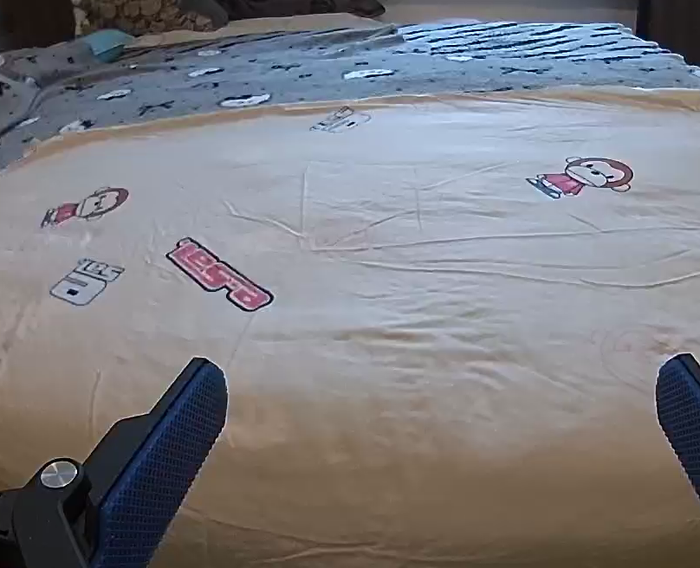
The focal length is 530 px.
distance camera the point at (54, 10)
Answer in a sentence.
In camera coordinates, the point at (54, 10) has a depth of 1502 millimeters.
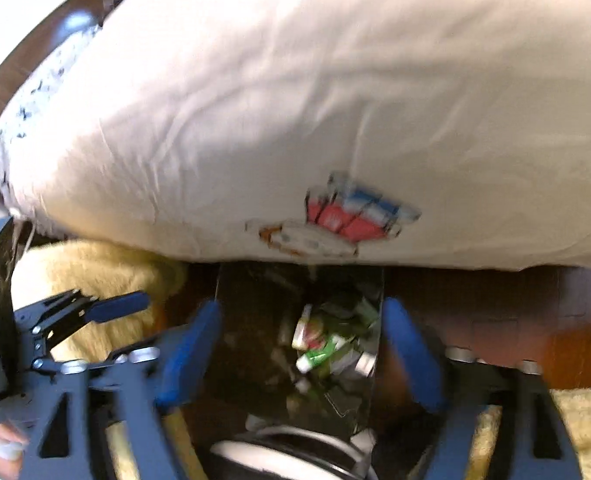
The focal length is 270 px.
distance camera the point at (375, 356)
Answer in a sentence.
In camera coordinates, the point at (375, 356) has a depth of 384 millimeters.
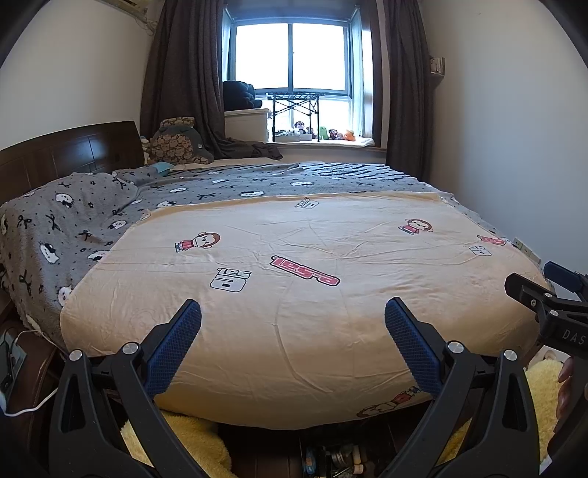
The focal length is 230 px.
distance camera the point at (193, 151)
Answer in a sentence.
In camera coordinates, the point at (193, 151) has a depth of 1583 millimeters.
